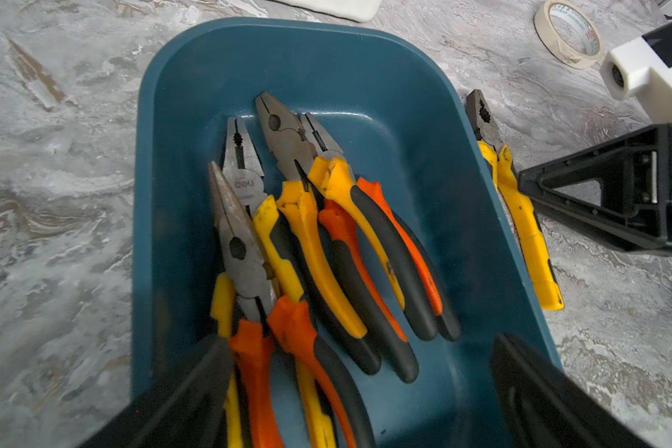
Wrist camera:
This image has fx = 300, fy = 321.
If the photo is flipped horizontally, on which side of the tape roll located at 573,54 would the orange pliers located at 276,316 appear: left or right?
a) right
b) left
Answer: a
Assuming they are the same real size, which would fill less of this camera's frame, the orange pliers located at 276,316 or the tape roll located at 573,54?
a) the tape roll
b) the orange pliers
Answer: a
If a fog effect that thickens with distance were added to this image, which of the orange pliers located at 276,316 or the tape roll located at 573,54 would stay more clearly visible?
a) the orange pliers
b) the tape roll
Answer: a
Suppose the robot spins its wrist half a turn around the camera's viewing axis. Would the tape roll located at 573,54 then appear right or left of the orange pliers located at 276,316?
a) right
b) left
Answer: b
